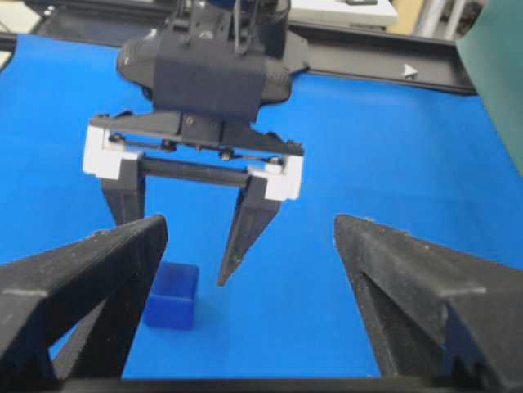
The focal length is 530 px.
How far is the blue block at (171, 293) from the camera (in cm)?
43.1
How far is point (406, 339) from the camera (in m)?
0.12
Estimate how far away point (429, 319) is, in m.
0.10
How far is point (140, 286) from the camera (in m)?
0.14
